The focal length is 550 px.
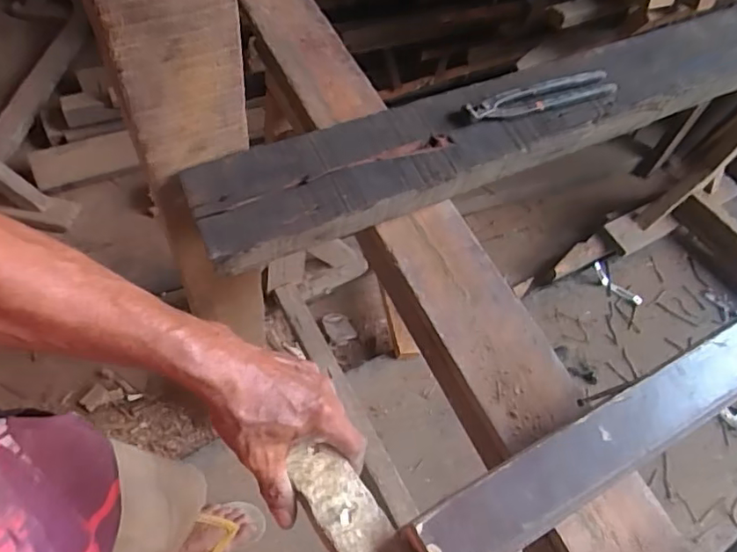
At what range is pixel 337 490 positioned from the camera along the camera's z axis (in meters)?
0.420

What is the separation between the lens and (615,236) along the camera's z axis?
1577 mm

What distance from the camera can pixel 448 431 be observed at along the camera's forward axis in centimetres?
128.0

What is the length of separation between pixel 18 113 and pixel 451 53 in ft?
4.208

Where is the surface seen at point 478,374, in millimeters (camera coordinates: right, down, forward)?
(117, 105, 584)

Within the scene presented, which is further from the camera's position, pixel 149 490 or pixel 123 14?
pixel 149 490

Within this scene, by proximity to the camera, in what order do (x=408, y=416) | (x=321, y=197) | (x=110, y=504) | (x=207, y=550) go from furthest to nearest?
(x=408, y=416)
(x=207, y=550)
(x=321, y=197)
(x=110, y=504)

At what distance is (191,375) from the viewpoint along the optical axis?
37.6cm

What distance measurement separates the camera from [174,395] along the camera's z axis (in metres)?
1.298

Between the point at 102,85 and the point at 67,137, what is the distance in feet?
0.627

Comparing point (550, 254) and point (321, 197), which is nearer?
point (321, 197)

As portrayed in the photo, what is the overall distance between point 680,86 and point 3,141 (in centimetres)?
164.9

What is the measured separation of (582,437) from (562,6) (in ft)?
3.566

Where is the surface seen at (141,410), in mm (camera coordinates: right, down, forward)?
(-534, 315, 1294)

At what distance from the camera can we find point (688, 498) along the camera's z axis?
1235mm

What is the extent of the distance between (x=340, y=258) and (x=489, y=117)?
779mm

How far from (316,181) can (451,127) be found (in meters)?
0.185

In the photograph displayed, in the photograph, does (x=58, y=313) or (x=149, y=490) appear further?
(x=149, y=490)

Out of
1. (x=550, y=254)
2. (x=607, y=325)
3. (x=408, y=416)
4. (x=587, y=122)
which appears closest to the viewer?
(x=587, y=122)

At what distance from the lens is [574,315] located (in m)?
1.483

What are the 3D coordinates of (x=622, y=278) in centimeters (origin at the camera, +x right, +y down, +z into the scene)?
(71.5, 0.6, 155.1)

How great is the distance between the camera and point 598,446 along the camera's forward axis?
425mm

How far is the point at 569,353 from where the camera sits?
4.694 ft
